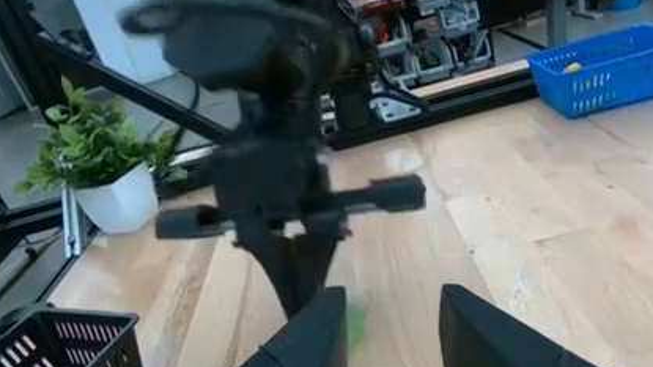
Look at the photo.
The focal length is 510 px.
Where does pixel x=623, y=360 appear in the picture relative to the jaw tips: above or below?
below
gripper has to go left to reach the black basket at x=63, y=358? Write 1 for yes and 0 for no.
1
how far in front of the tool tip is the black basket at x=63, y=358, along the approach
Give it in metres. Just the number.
0.235
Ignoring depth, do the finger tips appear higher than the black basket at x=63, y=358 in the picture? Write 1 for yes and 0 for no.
1
